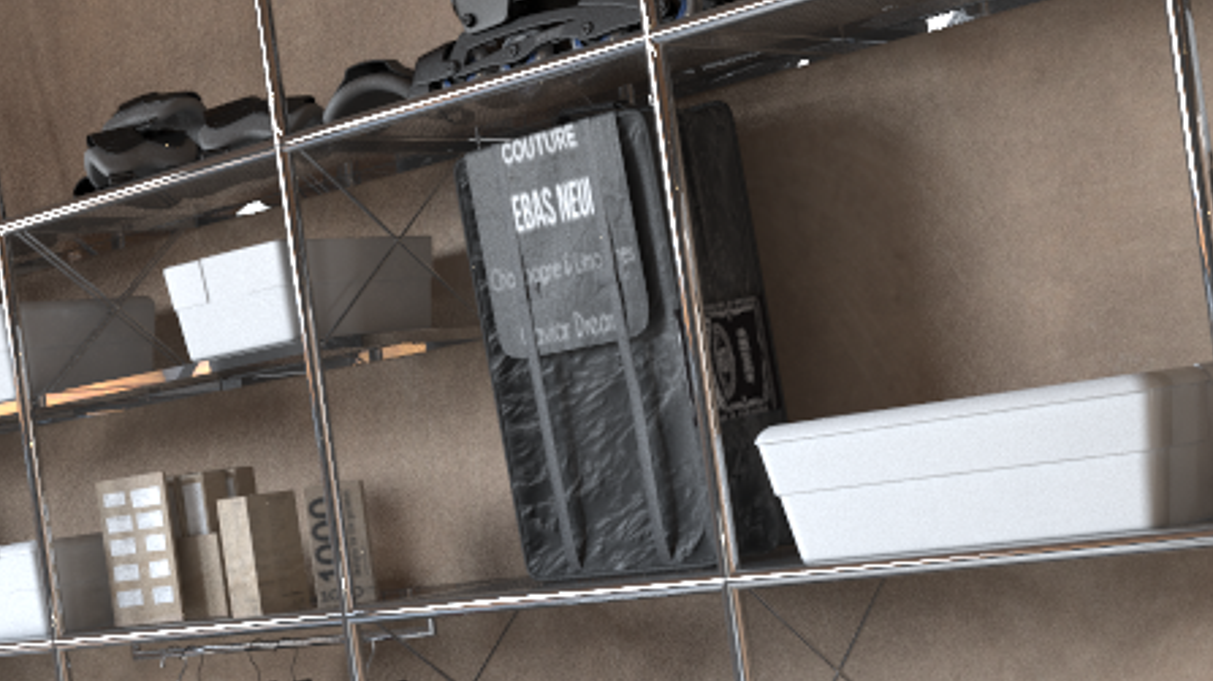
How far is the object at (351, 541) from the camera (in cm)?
310.8
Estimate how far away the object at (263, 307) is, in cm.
313.2
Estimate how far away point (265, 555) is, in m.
3.100
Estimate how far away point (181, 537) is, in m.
3.266
